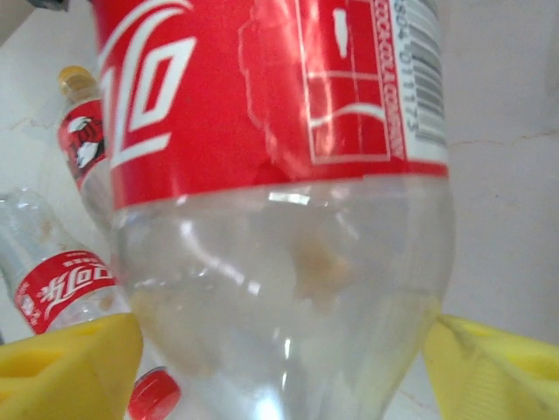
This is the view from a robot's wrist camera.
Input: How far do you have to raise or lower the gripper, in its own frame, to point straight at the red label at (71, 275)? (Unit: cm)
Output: down 6.8
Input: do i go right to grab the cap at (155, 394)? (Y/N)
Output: N
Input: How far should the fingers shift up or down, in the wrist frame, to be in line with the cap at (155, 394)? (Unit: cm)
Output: down 11.7
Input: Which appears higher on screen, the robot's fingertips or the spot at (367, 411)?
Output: the robot's fingertips
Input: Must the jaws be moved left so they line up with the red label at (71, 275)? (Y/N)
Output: Y
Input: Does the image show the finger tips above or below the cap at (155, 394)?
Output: above
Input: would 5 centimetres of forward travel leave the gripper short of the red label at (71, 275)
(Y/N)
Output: Y
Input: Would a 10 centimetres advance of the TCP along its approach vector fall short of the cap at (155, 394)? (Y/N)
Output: N
